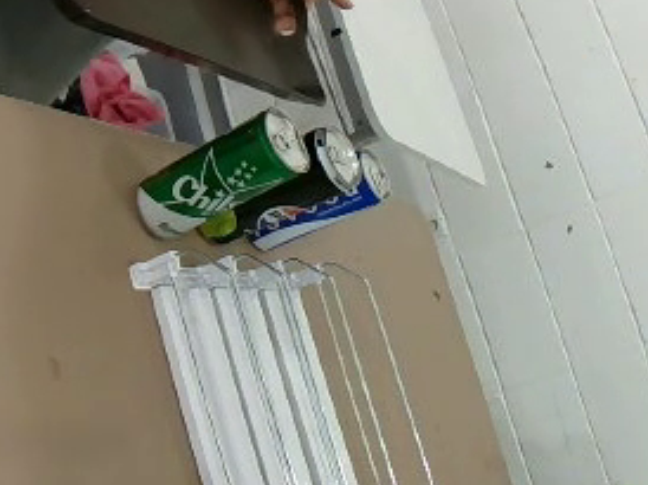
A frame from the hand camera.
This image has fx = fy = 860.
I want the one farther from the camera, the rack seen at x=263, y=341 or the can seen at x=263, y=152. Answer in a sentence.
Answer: Between the rack seen at x=263, y=341 and the can seen at x=263, y=152, the more distant from the lens is the rack.
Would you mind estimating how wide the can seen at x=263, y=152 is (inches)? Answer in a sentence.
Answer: The span of the can seen at x=263, y=152 from edge to edge is 2 in.
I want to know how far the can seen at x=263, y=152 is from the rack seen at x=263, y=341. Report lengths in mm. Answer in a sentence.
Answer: The real-world distance between the can seen at x=263, y=152 and the rack seen at x=263, y=341 is approximately 196 mm.
